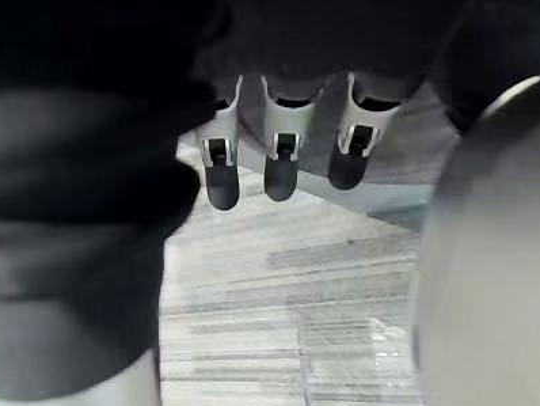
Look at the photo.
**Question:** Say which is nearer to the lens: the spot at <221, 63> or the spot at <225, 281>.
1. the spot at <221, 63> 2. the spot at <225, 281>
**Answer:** 1

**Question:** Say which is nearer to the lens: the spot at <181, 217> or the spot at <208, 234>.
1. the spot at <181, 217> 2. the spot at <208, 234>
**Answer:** 1

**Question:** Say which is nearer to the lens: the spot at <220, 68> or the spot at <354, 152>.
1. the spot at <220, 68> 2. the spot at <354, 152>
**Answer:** 1

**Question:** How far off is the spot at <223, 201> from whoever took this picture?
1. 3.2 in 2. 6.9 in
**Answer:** 2

